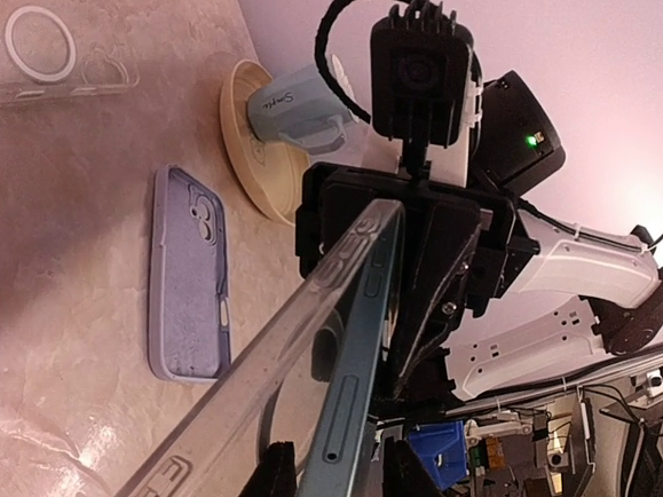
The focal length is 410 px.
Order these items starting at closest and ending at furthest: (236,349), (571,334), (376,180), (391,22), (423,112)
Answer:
(391,22), (423,112), (376,180), (236,349), (571,334)

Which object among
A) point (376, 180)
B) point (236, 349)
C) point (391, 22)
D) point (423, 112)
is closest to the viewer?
point (391, 22)

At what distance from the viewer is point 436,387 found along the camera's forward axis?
0.471 meters

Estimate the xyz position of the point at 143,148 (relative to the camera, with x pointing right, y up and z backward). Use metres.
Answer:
(-0.132, 0.071, -0.258)

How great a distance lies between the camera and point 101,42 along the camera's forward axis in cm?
22.5

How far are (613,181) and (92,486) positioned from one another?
738mm

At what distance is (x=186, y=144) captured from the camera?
12.25 inches

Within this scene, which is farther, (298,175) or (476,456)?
(476,456)

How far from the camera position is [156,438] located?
0.201 m

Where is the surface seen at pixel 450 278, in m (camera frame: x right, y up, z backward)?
(0.045, -0.011, -0.148)

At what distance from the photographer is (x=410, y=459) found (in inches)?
3.10

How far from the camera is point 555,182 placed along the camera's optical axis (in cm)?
57.3

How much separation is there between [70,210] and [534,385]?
834mm

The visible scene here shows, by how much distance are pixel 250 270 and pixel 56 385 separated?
0.748 feet

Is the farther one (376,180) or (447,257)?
(376,180)

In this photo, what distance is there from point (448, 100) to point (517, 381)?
0.775 m

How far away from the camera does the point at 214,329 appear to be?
28.4cm

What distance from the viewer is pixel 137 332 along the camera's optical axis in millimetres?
215

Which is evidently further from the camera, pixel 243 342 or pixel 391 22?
pixel 243 342

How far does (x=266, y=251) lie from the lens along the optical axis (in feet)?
1.353

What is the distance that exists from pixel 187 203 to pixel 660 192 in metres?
0.716

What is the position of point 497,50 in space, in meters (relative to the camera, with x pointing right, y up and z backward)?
(0.247, 0.297, -0.522)

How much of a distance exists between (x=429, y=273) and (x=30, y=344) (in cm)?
17.4
